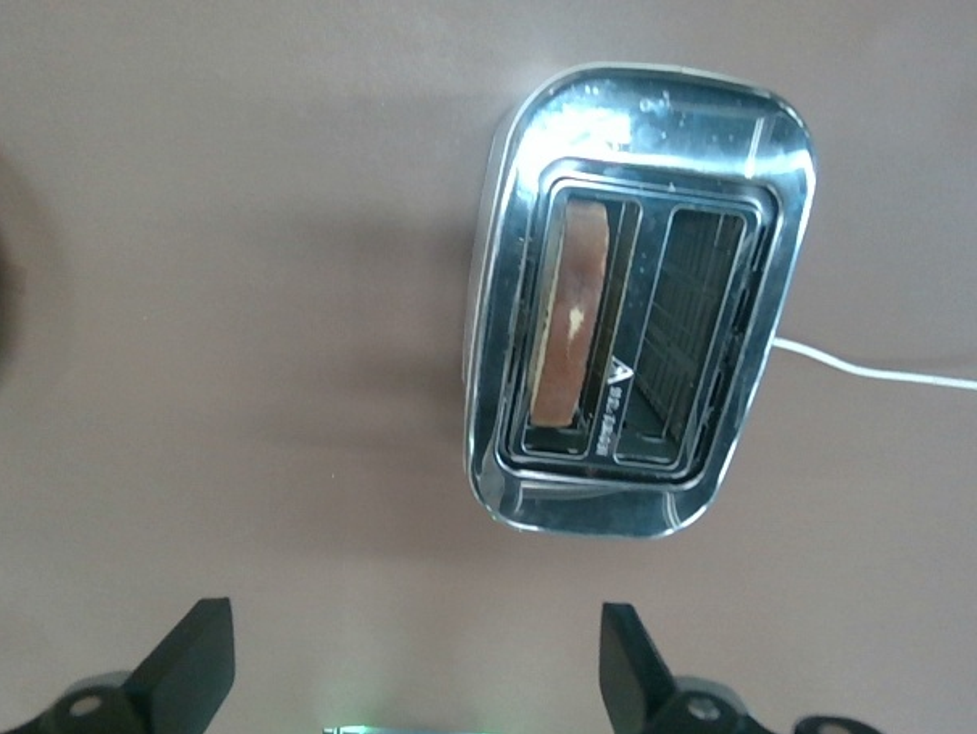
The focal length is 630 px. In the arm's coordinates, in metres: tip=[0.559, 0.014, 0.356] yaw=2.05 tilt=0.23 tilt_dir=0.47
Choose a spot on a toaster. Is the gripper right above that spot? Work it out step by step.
Toaster: pixel (653, 97)
Going straight down, the gripper lands at: (447, 310)
Error right in the picture ~ 0.099 m
Error up in the picture ~ 0.140 m
Picture right, in the arm's axes = (cos(yaw), sin(yaw)) = (cos(2.05), sin(2.05)) = (-0.461, 0.887)
Picture up, in the arm's axes = (-sin(yaw), cos(yaw)) = (-0.887, -0.461)
Move = error right * picture right + error up * picture up = 0.099 * (-0.461, 0.887) + 0.140 * (-0.887, -0.461) = (-0.170, 0.023) m
New position = tip + move = (0.559, 0.014) + (-0.170, 0.023) = (0.389, 0.037) m
Length of the move = sqrt((-0.170)**2 + 0.023**2) = 0.172 m
Lined up (within 0.02 m)? 0.172 >= 0.02, so no
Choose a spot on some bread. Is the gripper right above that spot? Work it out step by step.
Bread: pixel (573, 316)
Going straight down, the gripper lands at: (447, 310)
Error right in the picture ~ 0.058 m
Error up in the picture ~ 0.050 m
Picture right, in the arm's axes = (cos(yaw), sin(yaw)) = (cos(2.05), sin(2.05)) = (-0.461, 0.887)
Picture up, in the arm's axes = (-sin(yaw), cos(yaw)) = (-0.887, -0.461)
Move = error right * picture right + error up * picture up = 0.058 * (-0.461, 0.887) + 0.050 * (-0.887, -0.461) = (-0.071, 0.028) m
New position = tip + move = (0.559, 0.014) + (-0.071, 0.028) = (0.488, 0.042) m
Length of the move = sqrt((-0.071)**2 + 0.028**2) = 0.076 m
Lined up (within 0.02 m)? 0.076 >= 0.02, so no
